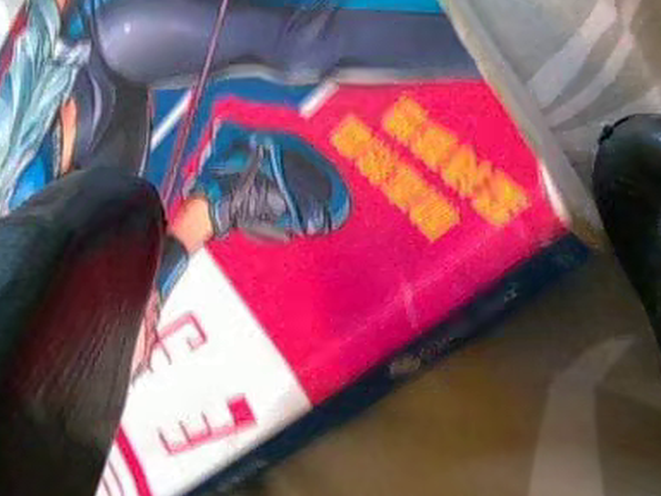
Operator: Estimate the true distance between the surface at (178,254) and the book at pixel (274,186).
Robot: 1.2 in
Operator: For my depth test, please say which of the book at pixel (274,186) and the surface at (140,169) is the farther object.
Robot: The surface at (140,169)
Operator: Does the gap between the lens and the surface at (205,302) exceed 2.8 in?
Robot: Yes
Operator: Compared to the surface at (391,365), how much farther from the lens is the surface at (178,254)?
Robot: 1.4 in
